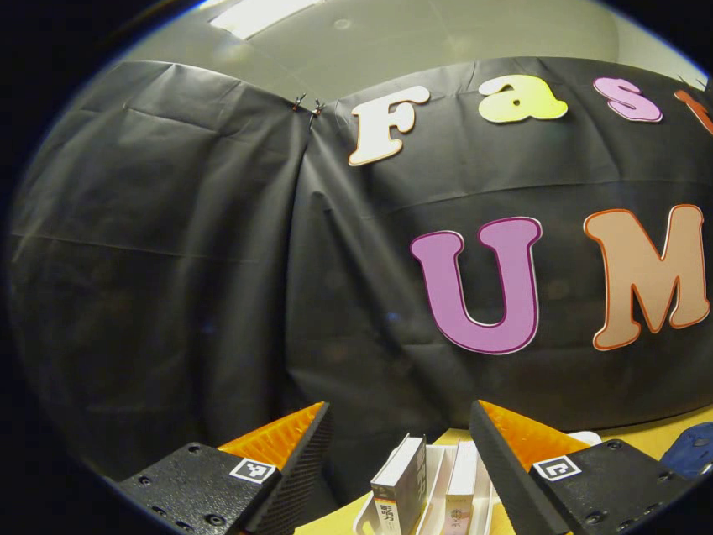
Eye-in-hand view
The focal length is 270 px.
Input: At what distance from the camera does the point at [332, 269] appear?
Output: around 72.3 cm
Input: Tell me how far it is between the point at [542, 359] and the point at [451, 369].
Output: around 22.0 cm
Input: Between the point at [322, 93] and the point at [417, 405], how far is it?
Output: around 144.9 cm
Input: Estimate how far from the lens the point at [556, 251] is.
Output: around 39.9 cm
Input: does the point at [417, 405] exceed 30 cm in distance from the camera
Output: yes
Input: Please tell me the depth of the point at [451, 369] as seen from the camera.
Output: around 56.4 cm
